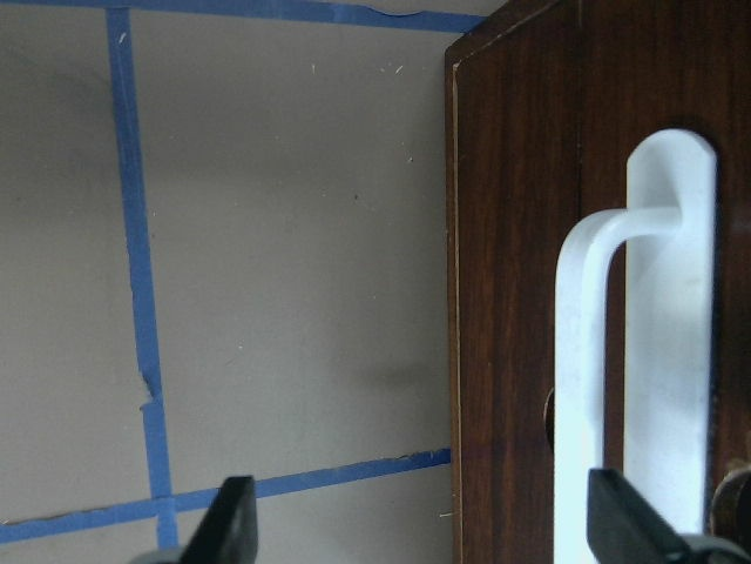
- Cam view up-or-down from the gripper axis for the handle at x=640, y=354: up
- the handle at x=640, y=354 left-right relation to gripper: right
